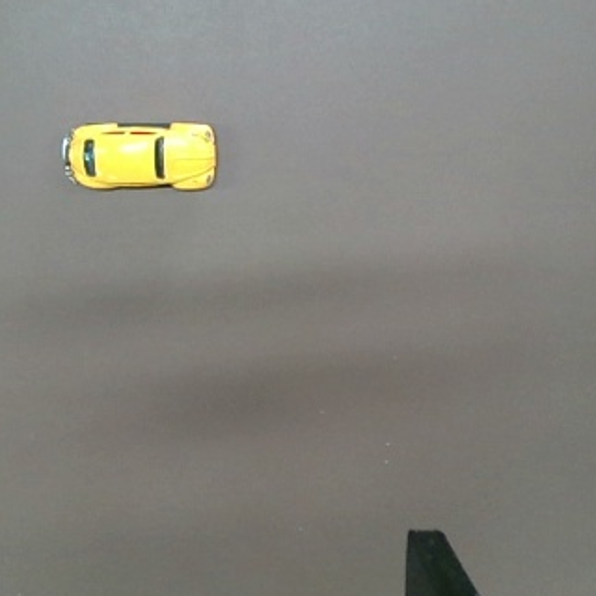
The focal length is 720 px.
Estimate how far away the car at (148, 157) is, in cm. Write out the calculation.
Real size ≈ 11.2 cm
Opposite edges: (62, 157), (216, 157)
Apparent size = 216 − 62 = 154 px
Distance = focal length × real size / apparent size = 720 × 11.2 / 154 = 52.4 cm
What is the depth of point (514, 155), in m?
0.532
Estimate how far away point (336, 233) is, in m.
0.547
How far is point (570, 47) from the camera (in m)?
0.513
